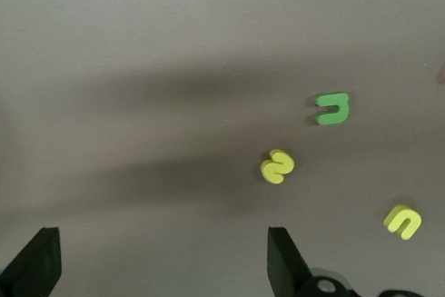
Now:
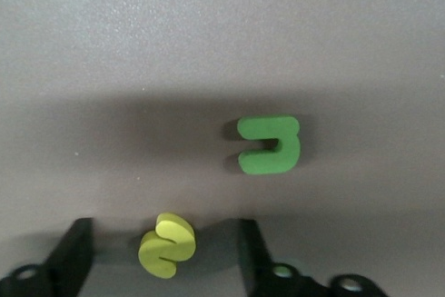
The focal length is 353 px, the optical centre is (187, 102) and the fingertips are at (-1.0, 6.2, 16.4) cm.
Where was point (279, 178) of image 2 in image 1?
[336, 126]
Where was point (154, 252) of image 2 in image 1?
[271, 170]
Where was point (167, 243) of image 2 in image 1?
[278, 164]
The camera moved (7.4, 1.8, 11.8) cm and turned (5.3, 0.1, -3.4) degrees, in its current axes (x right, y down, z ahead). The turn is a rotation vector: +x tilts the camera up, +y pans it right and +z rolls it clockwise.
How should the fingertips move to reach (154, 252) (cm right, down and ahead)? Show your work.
Same point in image 1: (271, 170)
Lens distortion: small
Corrected for the turn = (271, 170) rotated by (-5.3, -0.1, 3.4) degrees = (267, 210)
Parallax in x = 267 - 154 = 113 px
Pixels from centre = 267 - 187 = 80 px
Depth = (focal length * move right - pixels from centre * move ahead) / parallax = (353 * 7.4 - 80 * 11.8) / 113 = (2612.2 - 944) / 113 = 1668.2 / 113 = 14.8 cm
Right of the camera = (x - centre x) * depth / focal length = (154 - 187) * 14.8 / 353 = -1.4 cm
Down from the camera = (y - centre y) * depth / focal length = (252 - 102) * 14.8 / 353 = 6.3 cm
Offset = (right, down, depth) - fingertips = (-1.4, 6.3, 14.8) - (-1.0, 6.2, 16.4) = (-0.4, 0.1, -1.6) cm
Between the fingers? yes
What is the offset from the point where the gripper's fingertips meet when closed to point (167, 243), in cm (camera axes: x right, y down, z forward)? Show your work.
Same point in image 1: (278, 164)
Lens distortion: small
Corrected for the turn = (278, 164) rotated by (-5.3, -0.1, 3.4) degrees = (274, 204)
Parallax in x = 274 - 167 = 107 px
Pixels from centre = 274 - 187 = 87 px
Depth = (focal length * move right - pixels from centre * move ahead) / parallax = (353 * 7.4 - 87 * 11.8) / 107 = (2612.2 - 1026.6) / 107 = 1585.6 / 107 = 14.8 cm
Right of the camera = (x - centre x) * depth / focal length = (167 - 187) * 14.8 / 353 = -0.8 cm
Down from the camera = (y - centre y) * depth / focal length = (243 - 102) * 14.8 / 353 = 5.9 cm
Offset = (right, down, depth) - fingertips = (-0.8, 5.9, 14.8) - (-1.0, 6.2, 16.4) = (0.2, -0.3, -1.6) cm
Between the fingers? yes
